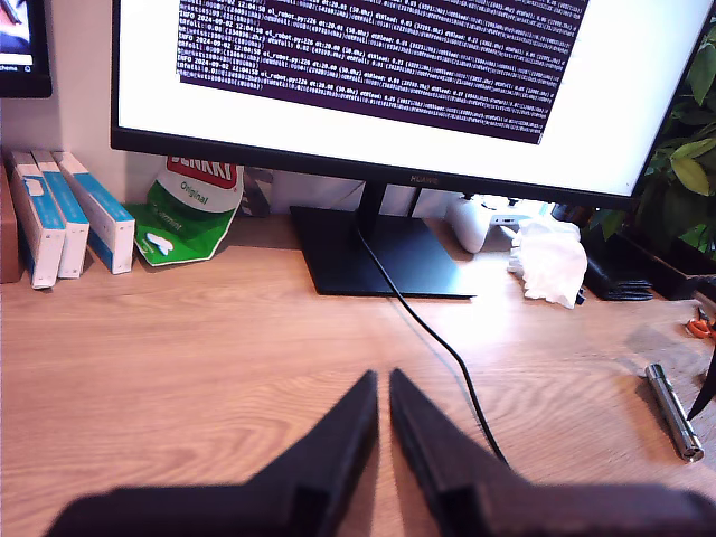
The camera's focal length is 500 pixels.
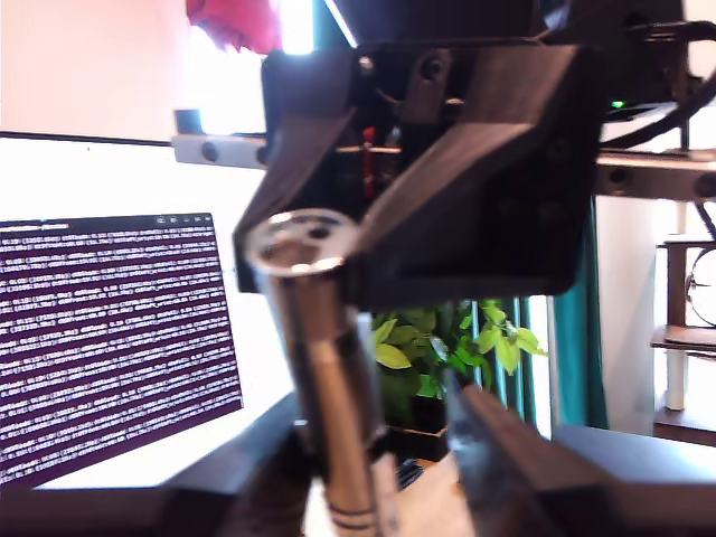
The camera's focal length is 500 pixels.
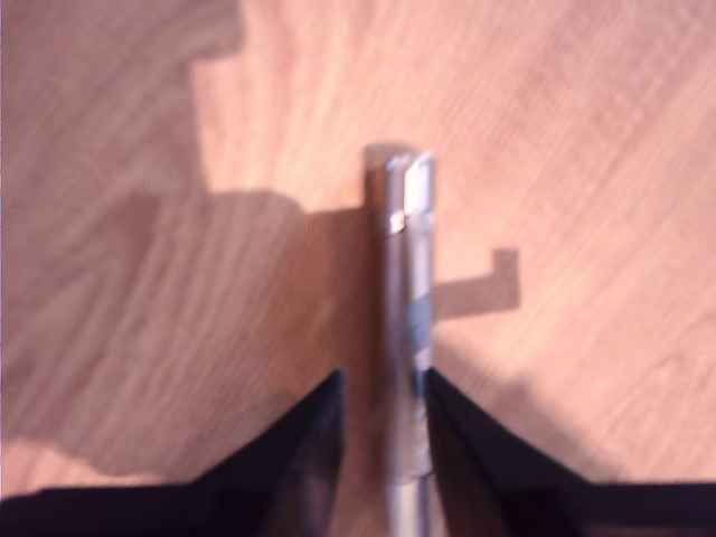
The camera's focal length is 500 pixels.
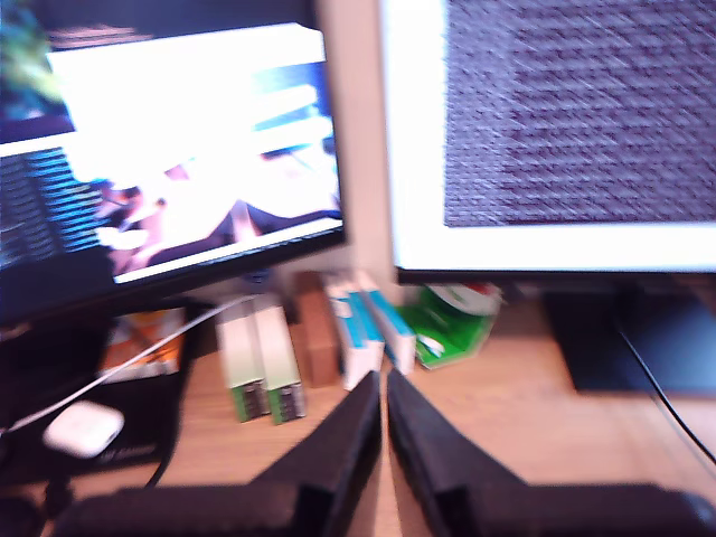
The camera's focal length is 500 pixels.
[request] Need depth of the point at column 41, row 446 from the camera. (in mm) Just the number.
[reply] 455
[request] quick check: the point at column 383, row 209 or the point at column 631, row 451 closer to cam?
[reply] point at column 631, row 451
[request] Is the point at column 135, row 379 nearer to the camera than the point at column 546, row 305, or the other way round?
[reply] point at column 135, row 379
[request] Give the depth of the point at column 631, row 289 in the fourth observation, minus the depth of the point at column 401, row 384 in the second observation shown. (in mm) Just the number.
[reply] -117
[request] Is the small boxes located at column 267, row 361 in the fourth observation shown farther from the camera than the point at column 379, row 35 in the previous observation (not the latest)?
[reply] Yes
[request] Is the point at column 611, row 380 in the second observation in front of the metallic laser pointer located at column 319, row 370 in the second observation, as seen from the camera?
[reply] No
